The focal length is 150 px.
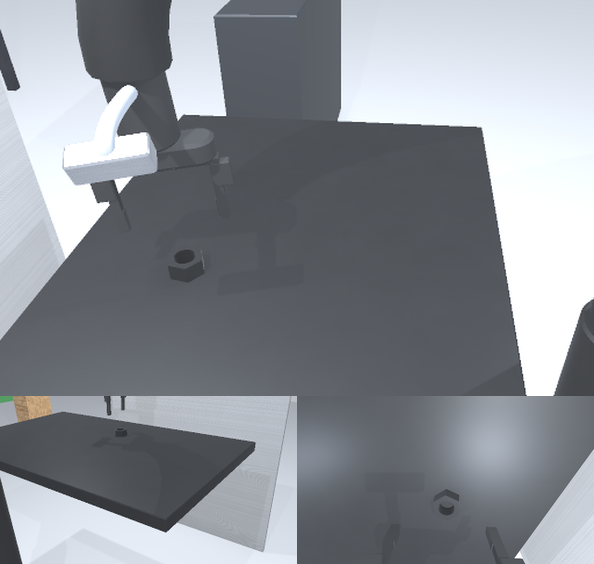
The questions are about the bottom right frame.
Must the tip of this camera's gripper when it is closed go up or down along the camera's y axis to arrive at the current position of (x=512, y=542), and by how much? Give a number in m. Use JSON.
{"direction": "down", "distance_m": 0.055}

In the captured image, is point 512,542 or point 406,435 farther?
point 512,542

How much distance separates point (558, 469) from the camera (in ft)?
0.70

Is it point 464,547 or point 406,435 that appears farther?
point 464,547

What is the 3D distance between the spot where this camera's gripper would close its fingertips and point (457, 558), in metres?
0.16

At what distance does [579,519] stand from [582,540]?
76mm

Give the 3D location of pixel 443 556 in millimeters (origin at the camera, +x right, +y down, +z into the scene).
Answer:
(-4, 147, 298)

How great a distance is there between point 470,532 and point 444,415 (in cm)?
19.3

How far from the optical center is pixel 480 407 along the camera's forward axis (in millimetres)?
191

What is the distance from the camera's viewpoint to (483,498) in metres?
0.24

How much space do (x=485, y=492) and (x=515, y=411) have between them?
0.12m

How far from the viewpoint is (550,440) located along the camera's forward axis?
0.20m

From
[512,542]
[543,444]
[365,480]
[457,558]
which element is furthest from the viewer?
[457,558]

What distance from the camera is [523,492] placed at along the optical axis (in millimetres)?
232

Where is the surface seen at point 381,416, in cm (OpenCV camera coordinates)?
(-8.4, -8.3, 20.4)

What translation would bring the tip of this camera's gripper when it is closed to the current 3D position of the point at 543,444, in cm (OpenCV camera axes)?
(13.1, -10.2, 2.7)

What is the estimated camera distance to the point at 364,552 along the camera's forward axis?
12.21 inches

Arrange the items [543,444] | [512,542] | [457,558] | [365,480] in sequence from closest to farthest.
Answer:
[543,444] → [365,480] → [512,542] → [457,558]

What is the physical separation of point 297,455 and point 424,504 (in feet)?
0.68

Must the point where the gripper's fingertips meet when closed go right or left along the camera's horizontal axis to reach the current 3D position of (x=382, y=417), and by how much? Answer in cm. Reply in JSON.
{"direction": "left", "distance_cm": 8.1}

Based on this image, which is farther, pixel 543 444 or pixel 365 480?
pixel 365 480

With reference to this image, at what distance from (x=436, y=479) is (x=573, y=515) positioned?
627 mm

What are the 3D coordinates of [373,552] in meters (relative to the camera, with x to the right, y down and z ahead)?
(-0.143, 0.145, 0.308)

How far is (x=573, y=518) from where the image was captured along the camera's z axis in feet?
1.92

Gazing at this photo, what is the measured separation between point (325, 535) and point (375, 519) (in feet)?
0.38

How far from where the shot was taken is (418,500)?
0.825 ft

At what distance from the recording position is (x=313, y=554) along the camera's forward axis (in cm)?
32.3
